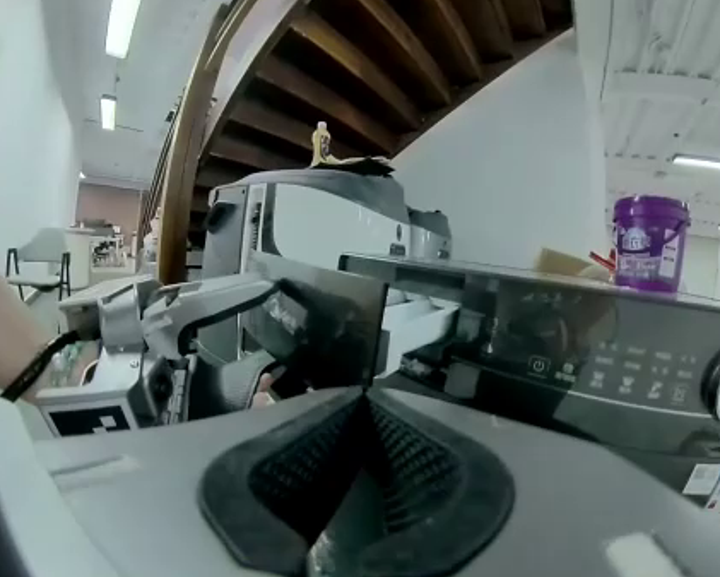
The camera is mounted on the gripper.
Input: Give me the depth of the spot at (x=163, y=71).
Output: Approximately 1698 mm
Input: How far off is the control panel located at (x=601, y=343) from whoever took this picture?
Output: Approximately 168 mm
Input: The spot at (x=377, y=26) is how far from the camera?
Output: Approximately 855 mm
Input: Tell me the depth offset from the spot at (x=596, y=356) to the spot at (x=563, y=158).
Output: Approximately 984 mm
Input: How far is it from the control panel located at (x=601, y=343) over to the spot at (x=377, y=26)?
Output: Approximately 1447 mm
Input: What is the direct line distance between the spot at (x=522, y=103) and the spot at (x=563, y=158)?
Output: Approximately 447 mm
Input: Given the spot at (x=522, y=103) and the spot at (x=195, y=237), return the one closer to the camera.
Output: The spot at (x=522, y=103)
